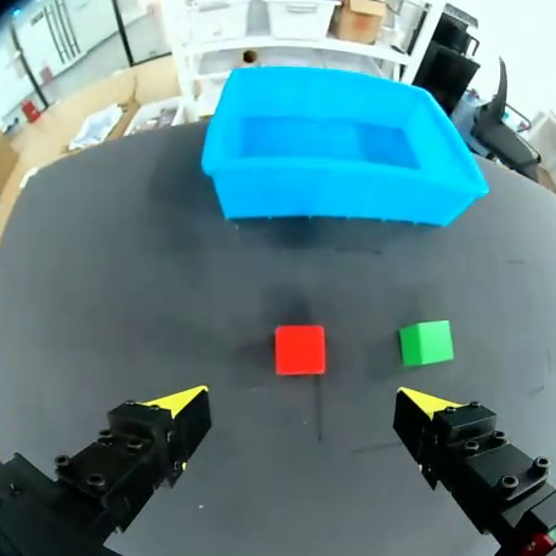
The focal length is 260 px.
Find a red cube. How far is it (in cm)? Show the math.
Location: (300, 350)
Opposite edges: (274, 350), (324, 350)
Size in pixels = 324 - 274 = 50 px
Actual size ≈ 3.1 cm
Distance = focal length × actual size / size in pixels = 260 × 3.1 / 50 = 16.1 cm
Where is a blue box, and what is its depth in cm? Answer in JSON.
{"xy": [334, 200], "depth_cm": 19.3}
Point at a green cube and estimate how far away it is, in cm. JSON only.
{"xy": [426, 344], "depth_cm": 16.6}
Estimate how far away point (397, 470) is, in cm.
16.3
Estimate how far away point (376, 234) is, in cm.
21.8
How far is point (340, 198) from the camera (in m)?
0.189
